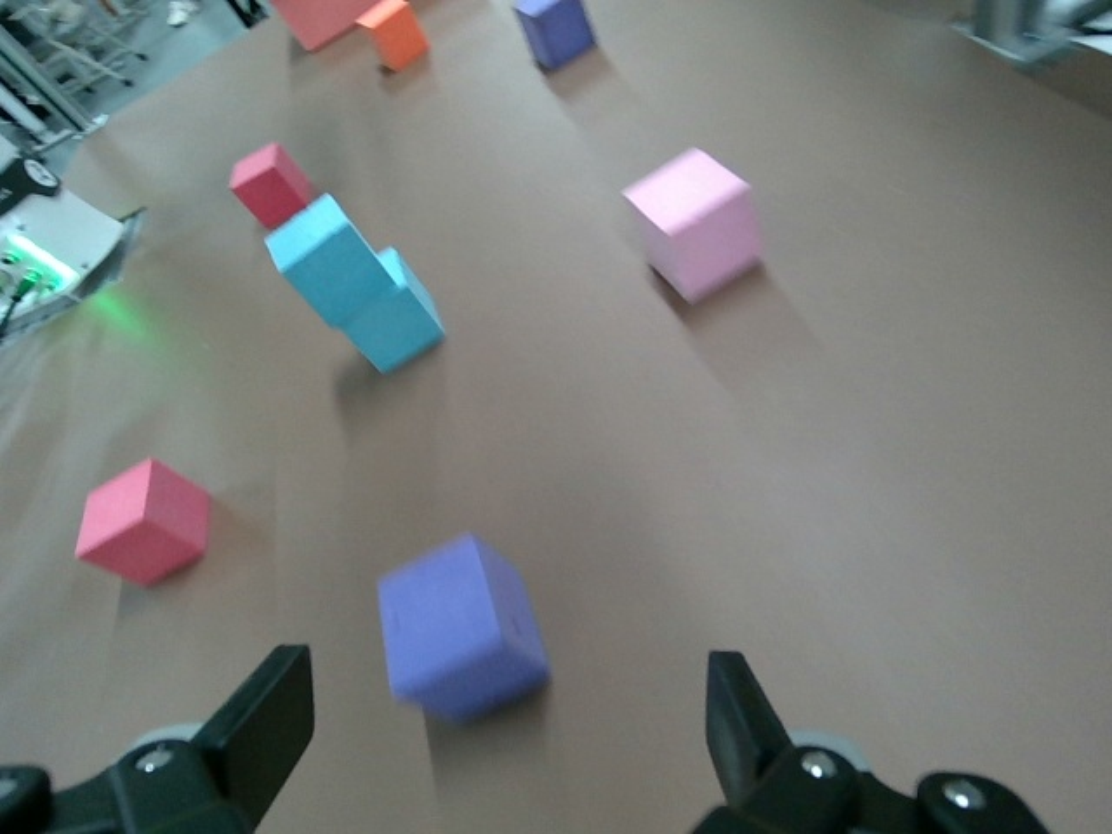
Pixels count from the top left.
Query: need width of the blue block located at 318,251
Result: Something like 7.9 cm.
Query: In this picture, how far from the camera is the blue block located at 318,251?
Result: It's 46.2 cm away.
